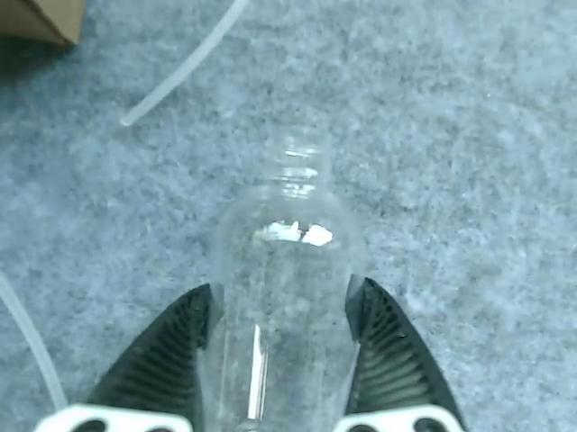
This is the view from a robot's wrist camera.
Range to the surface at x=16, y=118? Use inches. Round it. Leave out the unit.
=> 5
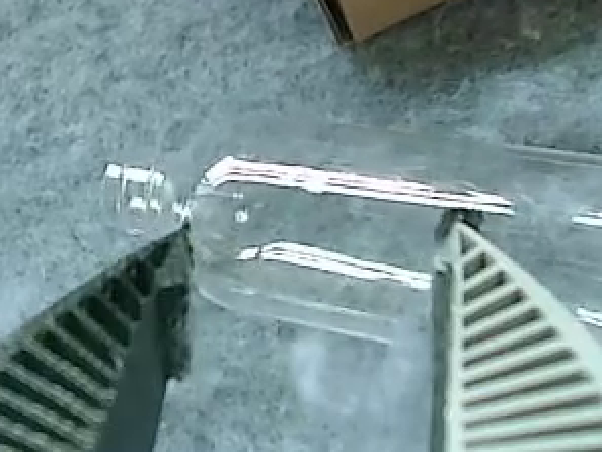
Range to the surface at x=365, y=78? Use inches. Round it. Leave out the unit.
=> 8
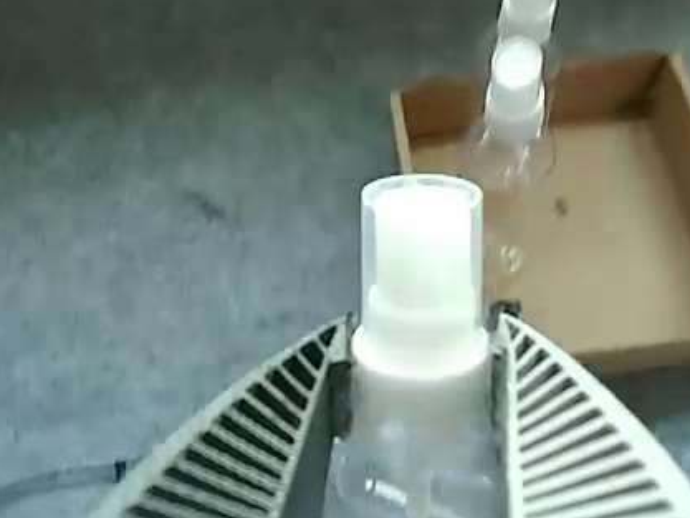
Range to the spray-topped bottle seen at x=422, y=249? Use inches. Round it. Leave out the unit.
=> 4
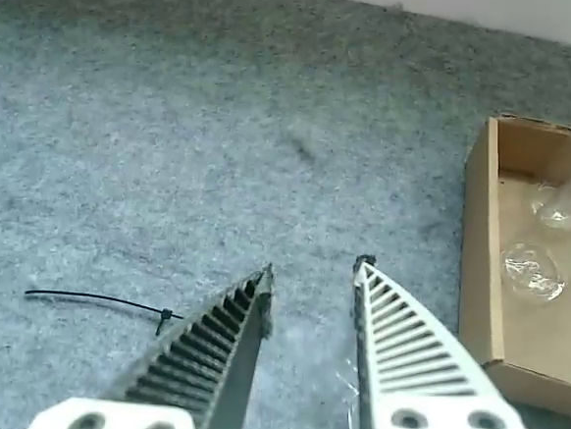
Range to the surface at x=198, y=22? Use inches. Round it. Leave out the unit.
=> 14
